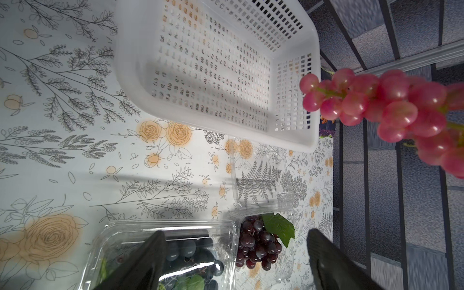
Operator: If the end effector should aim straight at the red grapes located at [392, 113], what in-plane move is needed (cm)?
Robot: Right: 11.2 cm; up: 5.4 cm.
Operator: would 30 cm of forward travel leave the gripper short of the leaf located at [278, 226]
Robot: No.
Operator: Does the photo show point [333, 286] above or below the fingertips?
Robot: Below.
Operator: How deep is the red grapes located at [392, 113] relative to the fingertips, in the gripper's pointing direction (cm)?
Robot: 5.0 cm.
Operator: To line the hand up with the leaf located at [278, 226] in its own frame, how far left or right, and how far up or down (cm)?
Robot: Right: 8.8 cm; down: 19.5 cm.
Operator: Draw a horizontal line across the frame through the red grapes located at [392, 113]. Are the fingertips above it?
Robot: No.
